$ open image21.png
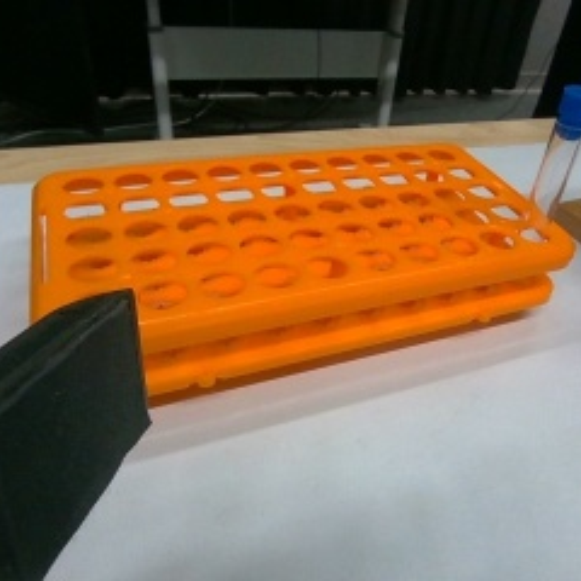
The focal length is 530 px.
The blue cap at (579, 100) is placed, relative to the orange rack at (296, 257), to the right in this shot.
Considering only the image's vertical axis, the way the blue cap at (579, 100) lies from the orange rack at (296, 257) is up.
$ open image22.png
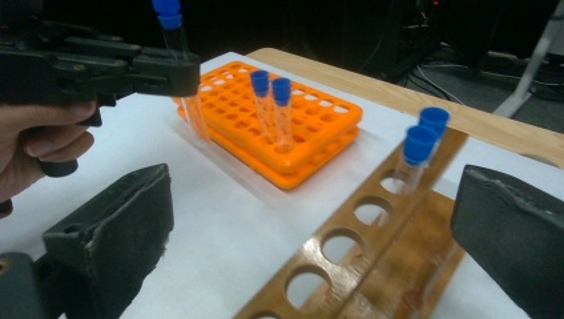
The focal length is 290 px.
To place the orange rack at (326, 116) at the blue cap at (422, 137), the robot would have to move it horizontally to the right in the image.
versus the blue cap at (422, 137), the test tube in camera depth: farther
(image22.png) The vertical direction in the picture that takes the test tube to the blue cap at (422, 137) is down.
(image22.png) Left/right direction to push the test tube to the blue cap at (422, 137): right.
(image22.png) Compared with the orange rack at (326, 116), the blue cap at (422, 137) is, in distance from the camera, closer.
